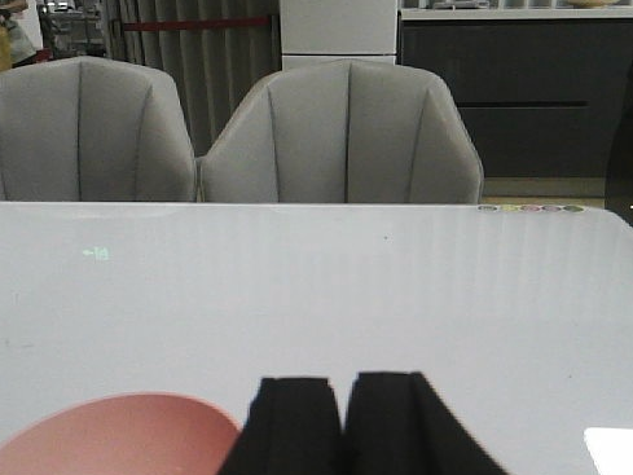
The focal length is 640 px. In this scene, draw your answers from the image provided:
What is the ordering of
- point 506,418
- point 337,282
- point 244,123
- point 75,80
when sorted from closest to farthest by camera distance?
point 506,418 < point 337,282 < point 244,123 < point 75,80

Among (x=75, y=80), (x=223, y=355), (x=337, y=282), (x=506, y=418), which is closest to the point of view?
(x=506, y=418)

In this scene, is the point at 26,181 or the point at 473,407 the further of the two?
the point at 26,181

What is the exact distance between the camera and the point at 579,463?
39.1cm

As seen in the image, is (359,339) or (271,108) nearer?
(359,339)

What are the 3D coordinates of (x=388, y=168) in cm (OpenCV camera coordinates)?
(13.0, -12.3, 113.9)

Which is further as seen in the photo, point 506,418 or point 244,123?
point 244,123

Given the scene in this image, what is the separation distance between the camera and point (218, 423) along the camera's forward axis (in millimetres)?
351

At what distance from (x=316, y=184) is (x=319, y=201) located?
0.103 feet

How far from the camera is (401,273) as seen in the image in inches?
26.18

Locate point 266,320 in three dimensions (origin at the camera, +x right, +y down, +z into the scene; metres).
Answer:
(-0.045, 0.075, 0.572)

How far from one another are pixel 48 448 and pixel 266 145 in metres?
0.853

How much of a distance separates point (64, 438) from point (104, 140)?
929mm

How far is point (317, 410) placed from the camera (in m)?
0.104

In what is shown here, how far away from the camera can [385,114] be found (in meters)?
1.138

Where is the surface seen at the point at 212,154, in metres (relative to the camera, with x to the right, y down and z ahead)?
(-0.178, -0.142, 1.101)

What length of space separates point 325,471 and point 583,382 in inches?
17.32

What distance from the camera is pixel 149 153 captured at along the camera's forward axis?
1.141 m

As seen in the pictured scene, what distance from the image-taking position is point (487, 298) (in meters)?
0.607

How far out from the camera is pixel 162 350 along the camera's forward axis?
527 millimetres

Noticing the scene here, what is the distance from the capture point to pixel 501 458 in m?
0.396

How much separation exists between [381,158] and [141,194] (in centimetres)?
43.8

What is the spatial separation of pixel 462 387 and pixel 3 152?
102.0 cm
